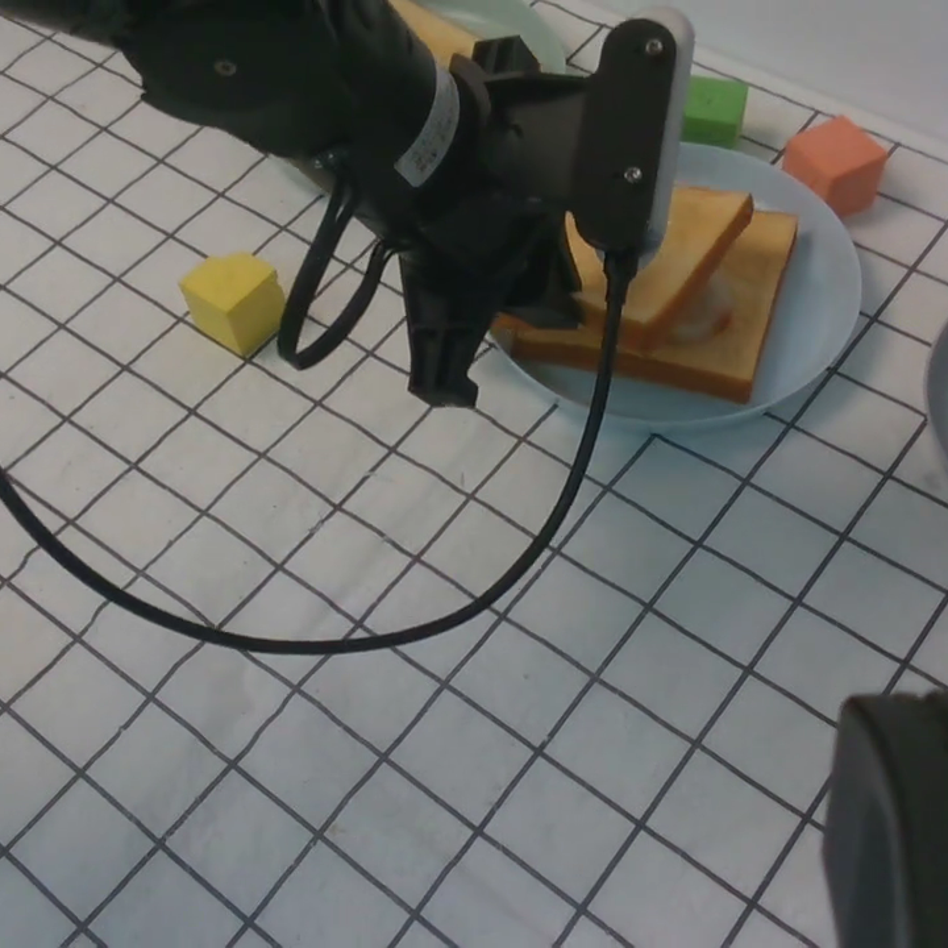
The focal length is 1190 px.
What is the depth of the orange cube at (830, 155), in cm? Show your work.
Real size ~ 5.0 cm
Endpoints: (802, 132), (876, 193)
Apparent size = sqrt((876 - 802)**2 + (193 - 132)**2) = 96 px
Depth = focal length * real size / apparent size = 1190 * 5.0 / 96 = 62.0 cm
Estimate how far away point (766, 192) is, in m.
0.625
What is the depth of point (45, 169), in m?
0.722
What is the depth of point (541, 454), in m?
0.569
